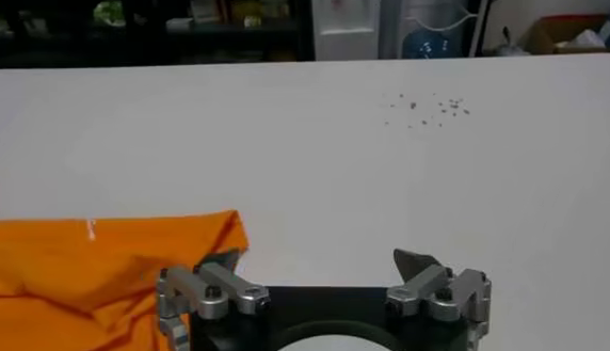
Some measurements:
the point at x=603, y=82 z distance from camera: 49 cm.
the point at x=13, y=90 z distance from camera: 64 cm.
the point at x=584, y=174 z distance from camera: 37 cm.
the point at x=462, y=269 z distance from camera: 30 cm.
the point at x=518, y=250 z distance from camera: 31 cm.
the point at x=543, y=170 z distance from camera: 38 cm.
